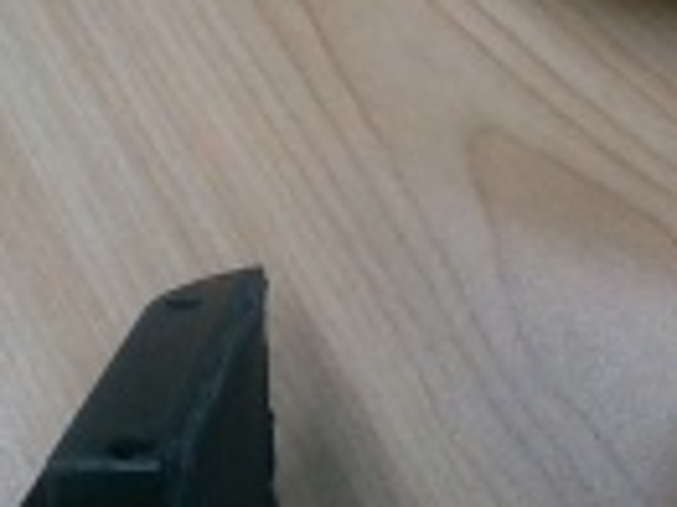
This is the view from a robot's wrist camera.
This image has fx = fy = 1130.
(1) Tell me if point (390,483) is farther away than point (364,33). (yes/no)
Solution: No.
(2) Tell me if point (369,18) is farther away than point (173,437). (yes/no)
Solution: Yes.
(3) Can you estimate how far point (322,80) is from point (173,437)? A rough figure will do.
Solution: Straight line: 76 millimetres.
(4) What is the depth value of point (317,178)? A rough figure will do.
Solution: 130 millimetres.
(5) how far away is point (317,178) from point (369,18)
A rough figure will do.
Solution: About 26 millimetres, straight-line.
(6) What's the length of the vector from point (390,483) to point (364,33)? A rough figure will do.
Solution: Estimated: 60 millimetres.
